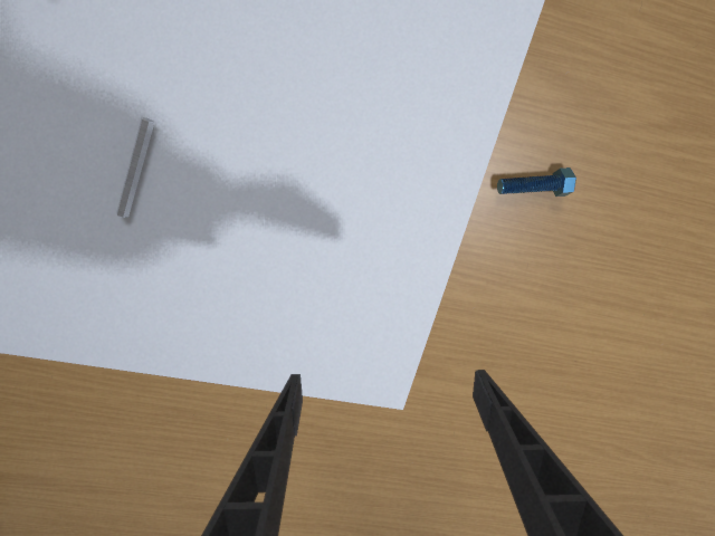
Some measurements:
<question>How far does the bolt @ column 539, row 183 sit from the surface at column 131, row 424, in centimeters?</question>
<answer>About 35.0 cm.</answer>
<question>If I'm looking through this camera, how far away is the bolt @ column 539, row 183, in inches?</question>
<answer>Roughly 9.7 in from the viewpoint.</answer>
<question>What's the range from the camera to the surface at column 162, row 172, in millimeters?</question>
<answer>Maybe 244 mm.</answer>
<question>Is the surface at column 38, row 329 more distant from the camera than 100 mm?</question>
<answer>Yep</answer>
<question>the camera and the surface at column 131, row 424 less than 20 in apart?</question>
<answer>Yep</answer>
